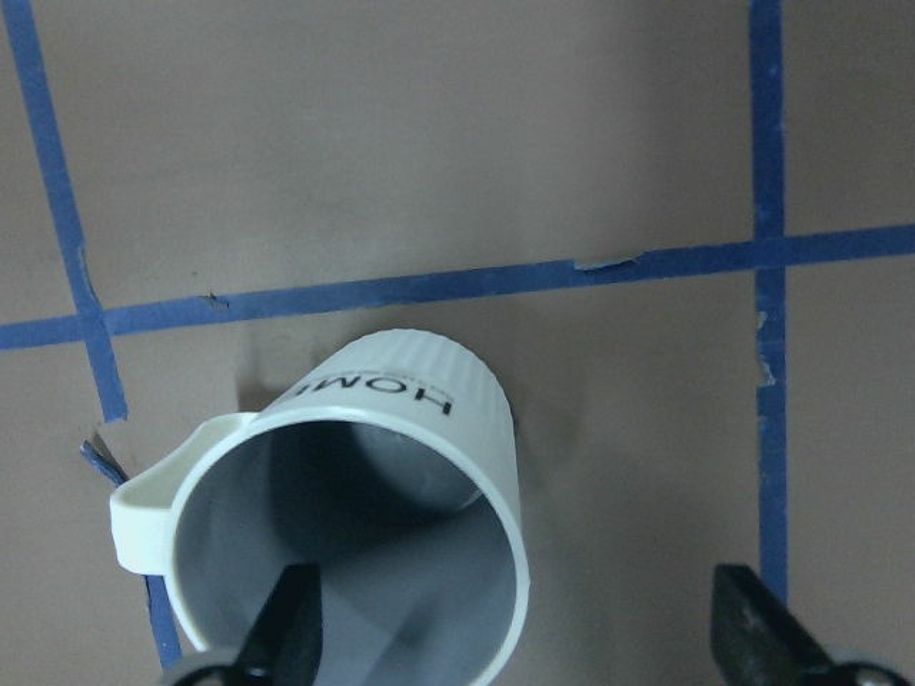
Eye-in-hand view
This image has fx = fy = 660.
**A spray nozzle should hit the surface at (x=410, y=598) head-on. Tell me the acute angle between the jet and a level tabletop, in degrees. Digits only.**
6

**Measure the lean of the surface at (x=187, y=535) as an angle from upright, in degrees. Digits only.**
4

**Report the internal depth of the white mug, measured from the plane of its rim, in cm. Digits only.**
9

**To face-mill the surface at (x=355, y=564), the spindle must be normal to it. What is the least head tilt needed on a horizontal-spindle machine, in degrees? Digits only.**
6

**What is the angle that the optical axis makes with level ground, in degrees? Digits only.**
76

